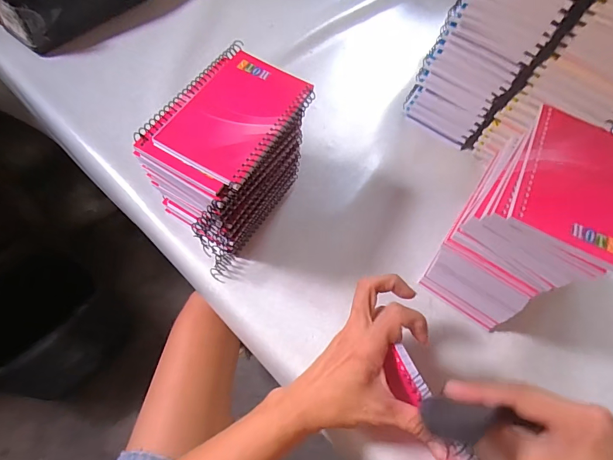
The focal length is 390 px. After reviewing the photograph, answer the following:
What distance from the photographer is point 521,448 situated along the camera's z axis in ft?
0.83

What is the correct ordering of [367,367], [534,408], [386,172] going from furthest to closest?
[386,172] → [367,367] → [534,408]

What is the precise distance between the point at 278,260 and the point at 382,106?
0.27 metres

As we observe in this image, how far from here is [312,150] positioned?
46.5cm

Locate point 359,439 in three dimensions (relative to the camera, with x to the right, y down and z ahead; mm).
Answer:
(44, 181, 340)

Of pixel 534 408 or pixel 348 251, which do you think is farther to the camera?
pixel 348 251

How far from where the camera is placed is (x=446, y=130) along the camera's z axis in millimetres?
503

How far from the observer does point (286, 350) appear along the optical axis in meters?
0.36

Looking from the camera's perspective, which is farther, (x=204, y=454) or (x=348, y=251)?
(x=348, y=251)

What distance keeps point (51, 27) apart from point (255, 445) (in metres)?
0.55

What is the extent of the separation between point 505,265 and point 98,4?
0.59 metres

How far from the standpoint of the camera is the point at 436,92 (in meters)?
0.48

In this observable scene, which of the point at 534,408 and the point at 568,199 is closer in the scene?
the point at 534,408

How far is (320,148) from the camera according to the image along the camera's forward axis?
1.541 ft

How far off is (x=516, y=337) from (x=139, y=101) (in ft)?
1.62

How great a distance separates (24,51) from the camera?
47.9 cm

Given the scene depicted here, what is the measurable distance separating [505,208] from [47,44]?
1.860 feet

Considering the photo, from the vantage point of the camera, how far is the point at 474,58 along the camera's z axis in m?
0.42

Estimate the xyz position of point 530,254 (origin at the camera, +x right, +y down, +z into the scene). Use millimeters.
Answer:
(161, 18, 297)

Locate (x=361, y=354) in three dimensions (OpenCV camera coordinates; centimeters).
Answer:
(4.0, 9.3, 29.5)

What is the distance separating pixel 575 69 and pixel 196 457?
1.539ft

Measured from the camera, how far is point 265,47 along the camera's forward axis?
0.55 meters

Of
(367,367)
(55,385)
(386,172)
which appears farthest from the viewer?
(55,385)
